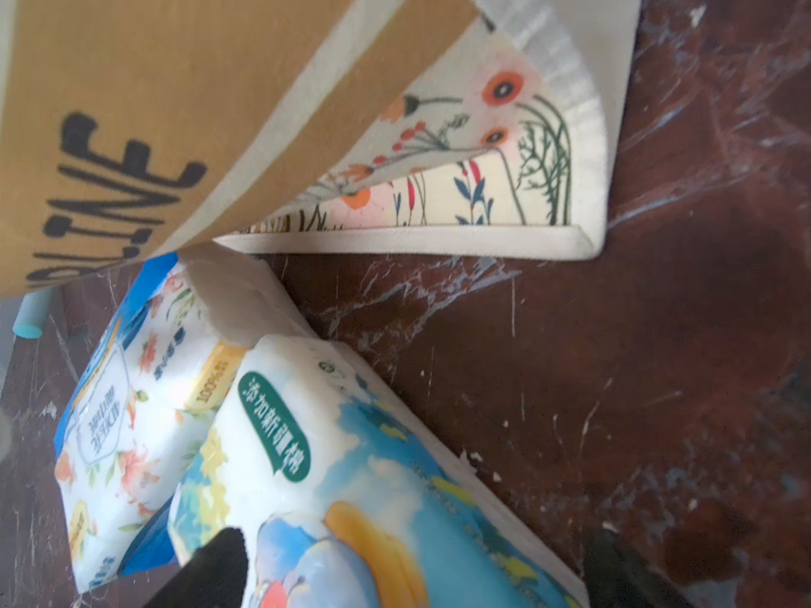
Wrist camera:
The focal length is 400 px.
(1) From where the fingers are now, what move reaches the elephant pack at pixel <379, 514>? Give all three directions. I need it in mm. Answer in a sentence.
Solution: I'd say 9 millimeters left, 2 millimeters up and 6 millimeters forward.
